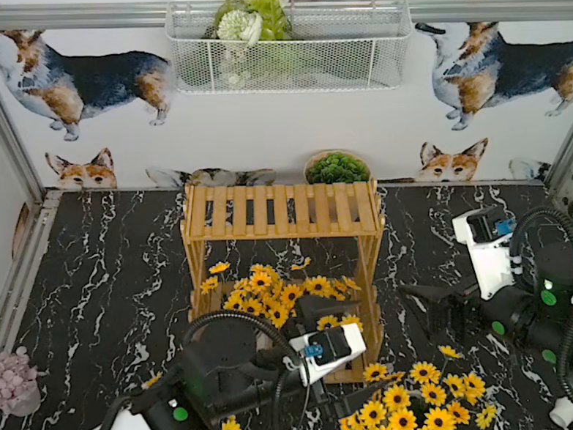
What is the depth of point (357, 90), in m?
0.931
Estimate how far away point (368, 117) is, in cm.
114.8
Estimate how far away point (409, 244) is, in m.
1.140
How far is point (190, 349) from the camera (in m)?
0.530
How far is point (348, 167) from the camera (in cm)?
111.4
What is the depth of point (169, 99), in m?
1.103
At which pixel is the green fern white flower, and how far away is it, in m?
(253, 17), 0.828 m
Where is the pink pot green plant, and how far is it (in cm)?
(328, 166), 111.2 cm
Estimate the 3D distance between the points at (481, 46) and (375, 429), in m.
0.727
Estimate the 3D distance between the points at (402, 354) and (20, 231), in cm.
85.9
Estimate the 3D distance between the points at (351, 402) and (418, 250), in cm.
60.4
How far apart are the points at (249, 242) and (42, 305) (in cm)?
42.1
